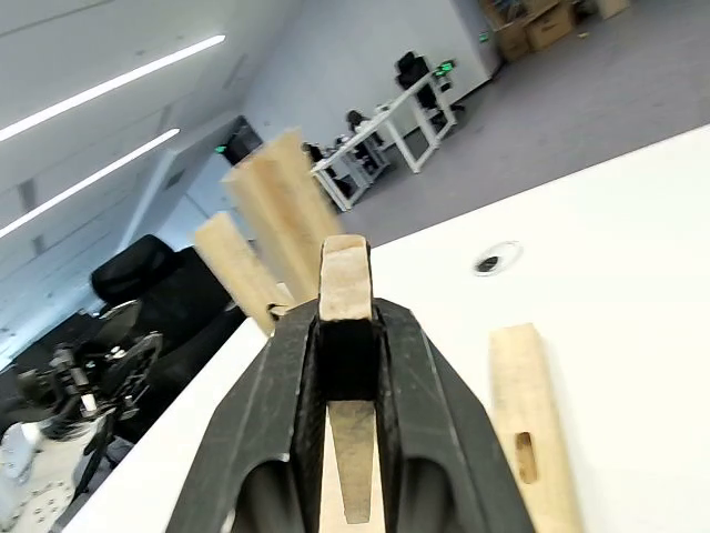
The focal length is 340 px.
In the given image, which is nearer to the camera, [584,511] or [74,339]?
[584,511]

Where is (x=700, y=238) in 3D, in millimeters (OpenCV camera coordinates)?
(255, -37, 243)

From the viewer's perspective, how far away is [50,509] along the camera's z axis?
330mm

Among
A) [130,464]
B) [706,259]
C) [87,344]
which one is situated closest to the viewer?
[706,259]

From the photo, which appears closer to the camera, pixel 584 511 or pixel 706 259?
pixel 584 511

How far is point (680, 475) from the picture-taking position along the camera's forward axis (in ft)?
0.526

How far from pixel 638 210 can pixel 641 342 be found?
0.490 ft

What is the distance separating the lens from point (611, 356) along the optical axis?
8.84 inches

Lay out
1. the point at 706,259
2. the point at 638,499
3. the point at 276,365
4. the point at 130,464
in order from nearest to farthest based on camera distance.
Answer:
the point at 276,365 → the point at 638,499 → the point at 706,259 → the point at 130,464

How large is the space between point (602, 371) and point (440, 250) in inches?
11.31

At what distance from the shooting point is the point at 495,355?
0.846 ft

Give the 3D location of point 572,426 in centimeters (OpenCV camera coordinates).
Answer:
(13.7, 8.6, 20.9)

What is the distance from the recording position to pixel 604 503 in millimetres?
173

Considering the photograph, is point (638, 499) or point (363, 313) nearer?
point (363, 313)

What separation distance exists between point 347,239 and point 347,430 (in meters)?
0.050

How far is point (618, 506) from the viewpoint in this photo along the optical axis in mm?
168

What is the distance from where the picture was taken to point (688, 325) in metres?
0.207

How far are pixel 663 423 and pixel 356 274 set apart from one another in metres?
0.210

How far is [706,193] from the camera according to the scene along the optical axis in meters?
0.266

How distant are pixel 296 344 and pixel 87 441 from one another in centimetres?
38.4

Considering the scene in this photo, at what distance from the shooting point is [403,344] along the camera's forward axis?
7.1 cm

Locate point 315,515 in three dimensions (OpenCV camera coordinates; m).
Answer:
(-0.007, 0.043, 0.064)

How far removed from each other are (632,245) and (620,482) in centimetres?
19.3
